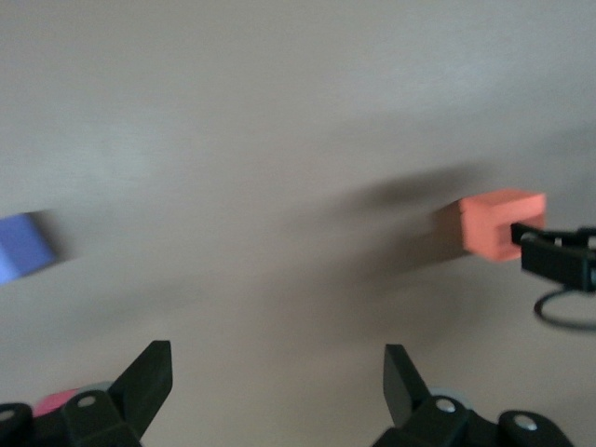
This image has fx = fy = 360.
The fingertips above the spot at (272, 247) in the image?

no

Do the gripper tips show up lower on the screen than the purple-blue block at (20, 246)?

yes

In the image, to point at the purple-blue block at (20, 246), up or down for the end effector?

up

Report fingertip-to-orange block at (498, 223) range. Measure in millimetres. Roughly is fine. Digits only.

302

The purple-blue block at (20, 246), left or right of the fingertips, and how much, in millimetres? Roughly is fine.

left by 275

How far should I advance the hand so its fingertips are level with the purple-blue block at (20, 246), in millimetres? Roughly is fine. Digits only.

202

